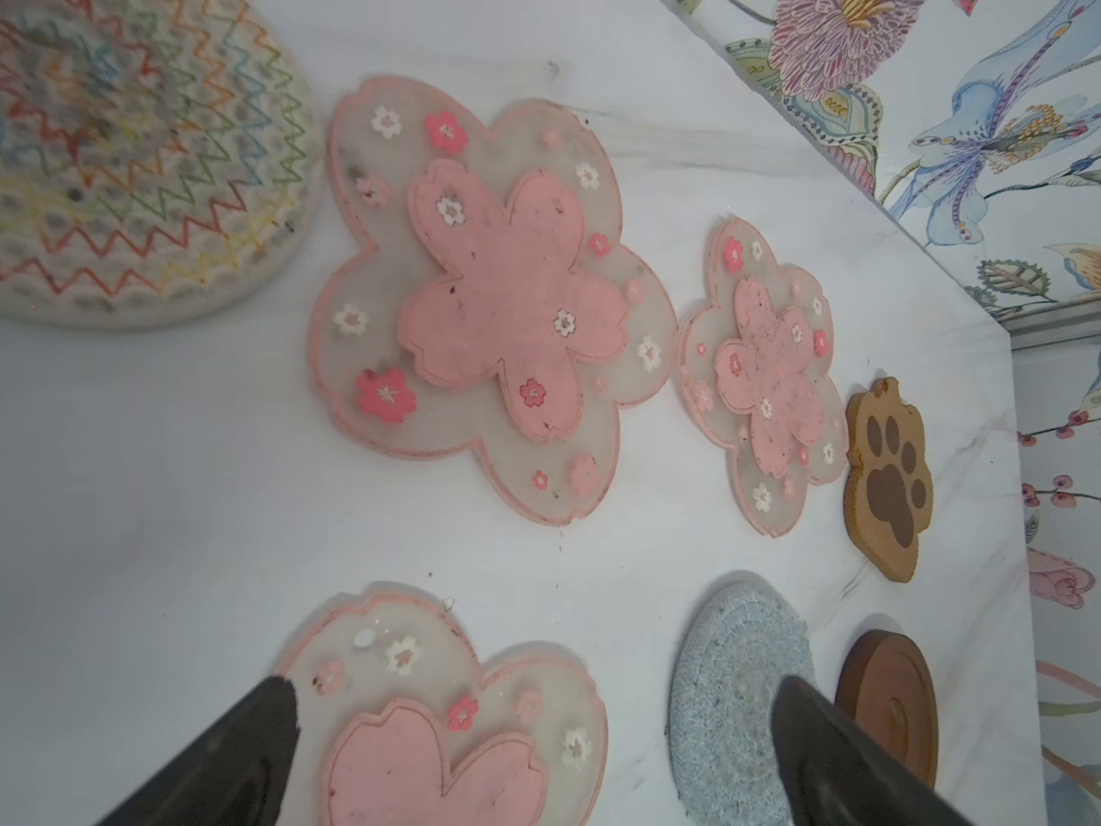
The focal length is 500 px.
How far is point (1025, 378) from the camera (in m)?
0.57
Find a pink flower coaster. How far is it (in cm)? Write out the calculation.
Pixel: (494, 325)
Edge pixels: (469, 448), (526, 103)
Size in pixels = √((526 - 469)² + (448 - 103)²) = 350 px
Physical size ≈ 12.9 cm
Distance = focal length × physical size / size in pixels = 500 × 12.9 / 350 = 18.4 cm
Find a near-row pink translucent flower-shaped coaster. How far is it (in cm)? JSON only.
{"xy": [446, 777], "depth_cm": 15.2}
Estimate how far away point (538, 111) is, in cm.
19.7
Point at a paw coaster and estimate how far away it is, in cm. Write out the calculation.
Pixel: (890, 478)
Edge pixels: (888, 377), (888, 578)
Size in pixels = 578 - 377 = 201 px
Physical size ≈ 12.6 cm
Distance = focal length × physical size / size in pixels = 500 × 12.6 / 201 = 31.3 cm
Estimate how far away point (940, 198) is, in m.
0.43
